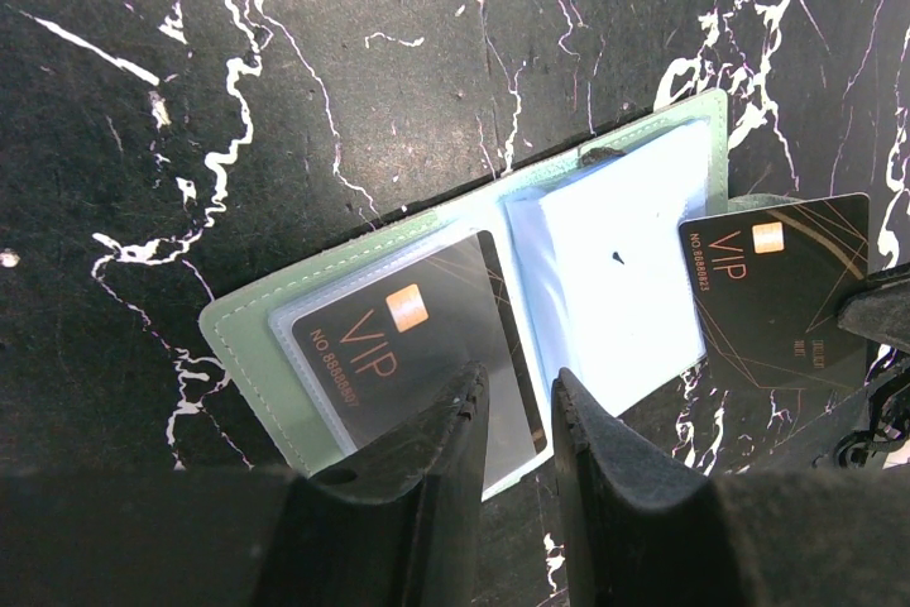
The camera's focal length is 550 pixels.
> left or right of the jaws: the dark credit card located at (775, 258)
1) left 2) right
2
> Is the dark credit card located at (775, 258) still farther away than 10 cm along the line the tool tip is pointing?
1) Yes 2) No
2
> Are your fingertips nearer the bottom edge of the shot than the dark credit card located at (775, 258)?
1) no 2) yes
2
